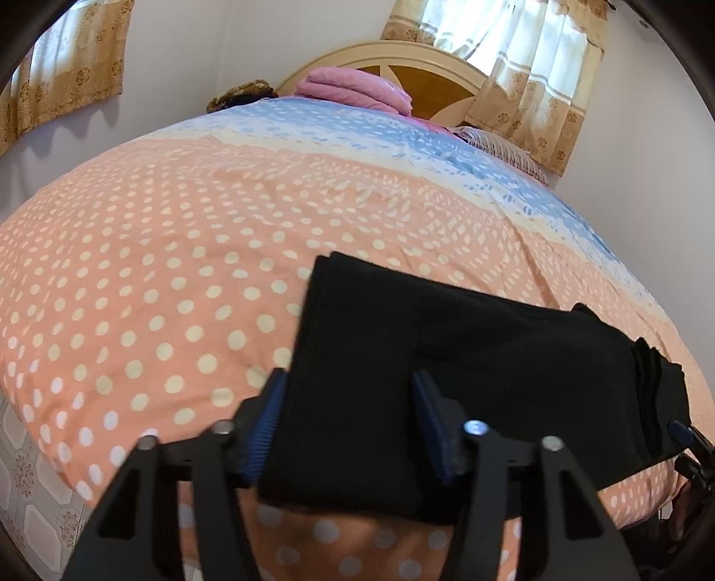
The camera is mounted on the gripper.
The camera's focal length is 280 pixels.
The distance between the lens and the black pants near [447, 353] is 12.9 cm.
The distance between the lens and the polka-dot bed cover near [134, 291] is 12.7 cm.
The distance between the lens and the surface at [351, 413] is 10.1 cm.
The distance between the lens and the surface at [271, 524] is 7.5 cm.
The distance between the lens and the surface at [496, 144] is 120.3 cm.
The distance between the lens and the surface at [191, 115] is 125.5 cm.
